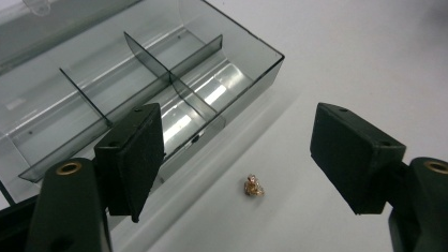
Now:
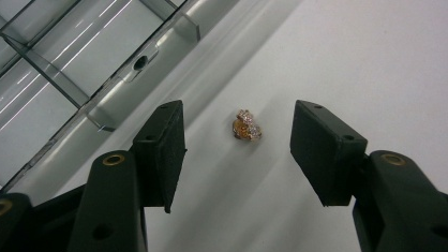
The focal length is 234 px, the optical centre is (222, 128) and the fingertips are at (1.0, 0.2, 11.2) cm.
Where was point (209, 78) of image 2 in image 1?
[227, 153]
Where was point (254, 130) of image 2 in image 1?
[260, 188]
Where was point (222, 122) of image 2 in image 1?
[235, 183]
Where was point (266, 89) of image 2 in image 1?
[267, 162]
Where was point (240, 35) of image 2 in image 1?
[249, 127]
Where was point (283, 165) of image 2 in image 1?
[281, 218]
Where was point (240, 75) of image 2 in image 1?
[249, 152]
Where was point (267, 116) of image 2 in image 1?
[268, 181]
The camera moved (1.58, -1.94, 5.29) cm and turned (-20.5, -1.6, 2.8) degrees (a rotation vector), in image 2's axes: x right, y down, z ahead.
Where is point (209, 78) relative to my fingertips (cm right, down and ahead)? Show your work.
In image 1: (227, 153)
Lens distortion: small
Without the rotation = (227, 153) rotated by (20.5, 1.6, -2.8) degrees = (233, 67)
Parallax in x = 233 − 209 = 24 px
Pixels from centre = 233 − 222 = 11 px
Depth = (focal length × move right − pixels from centre × move ahead) ÷ parallax = (234 × 1.58 − 11 × 5.29) ÷ 24 = (369.72 − 58.19) ÷ 24 = 311.53 ÷ 24 = 13.0 cm
Right of the camera = (x − centre x) × depth ÷ focal length = (209 − 222) × 13.0 ÷ 234 = -0.7 cm
Down from the camera = (y − centre y) × depth ÷ focal length = (78 − 128) × 13.0 ÷ 234 = -2.8 cm
Offset = (right, down, depth) − fingertips = (-0.7, -2.8, 13.0) − (1.0, 0.2, 11.2) = (-1.7, -3.0, 1.8) cm
Would the fingertips close on that exact spot? no
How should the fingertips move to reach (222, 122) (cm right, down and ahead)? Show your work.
In image 1: (235, 183)
Lens distortion: small
Without the rotation = (235, 183) rotated by (20.5, 1.6, -2.8) degrees = (242, 97)
Parallax in y = 97 − 122 = -25 px
Pixels from centre = 97 − 128 = -31 px
Depth = (focal length × move down − pixels from centre × move ahead) ÷ parallax = (234 × (-1.94) − (-31) × 5.29) ÷ (-25) = (-453.96 − (-163.99)) ÷ (-25) = -289.97 ÷ (-25) = 11.6 cm
Right of the camera = (x − centre x) × depth ÷ focal length = (222 − 222) × 11.6 ÷ 234 = 0.0 cm
Down from the camera = (y − centre y) × depth ÷ focal length = (122 − 128) × 11.6 ÷ 234 = -0.3 cm
Offset = (right, down, depth) − fingertips = (0.0, -0.3, 11.6) − (1.0, 0.2, 11.2) = (-1.0, -0.5, 0.4) cm
Would the fingertips close on that exact spot? maybe
